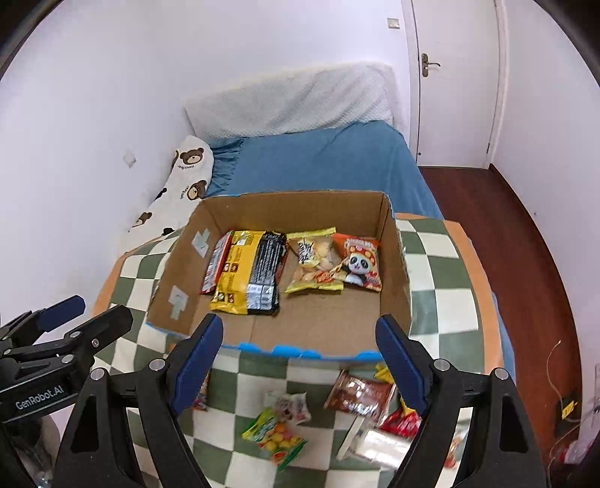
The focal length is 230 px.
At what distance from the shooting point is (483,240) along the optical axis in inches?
47.25

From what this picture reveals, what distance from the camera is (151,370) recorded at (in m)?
0.067

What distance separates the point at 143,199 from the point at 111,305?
0.906m

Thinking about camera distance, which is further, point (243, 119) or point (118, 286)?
point (243, 119)

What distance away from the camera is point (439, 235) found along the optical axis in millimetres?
427

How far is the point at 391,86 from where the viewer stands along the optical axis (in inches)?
46.55

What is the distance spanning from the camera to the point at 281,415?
0.281 m

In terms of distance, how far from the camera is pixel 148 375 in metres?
0.064

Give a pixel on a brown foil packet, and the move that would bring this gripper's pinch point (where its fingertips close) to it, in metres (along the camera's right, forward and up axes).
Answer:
(360, 394), offset (0.091, 0.150, -0.164)

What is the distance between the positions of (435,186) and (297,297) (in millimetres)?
1748

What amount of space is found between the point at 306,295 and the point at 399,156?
3.488 ft

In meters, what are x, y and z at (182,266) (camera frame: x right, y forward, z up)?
(-0.190, 0.353, -0.020)

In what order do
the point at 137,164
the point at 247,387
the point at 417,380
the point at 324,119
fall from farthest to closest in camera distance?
the point at 324,119, the point at 137,164, the point at 247,387, the point at 417,380

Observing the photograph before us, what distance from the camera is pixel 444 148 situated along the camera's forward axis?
60.82 inches

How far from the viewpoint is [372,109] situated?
1.306m

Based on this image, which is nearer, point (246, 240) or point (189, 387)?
point (189, 387)

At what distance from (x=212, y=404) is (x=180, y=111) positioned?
5.921 feet

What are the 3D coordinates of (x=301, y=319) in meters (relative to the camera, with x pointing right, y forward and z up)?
(0.007, 0.345, -0.099)
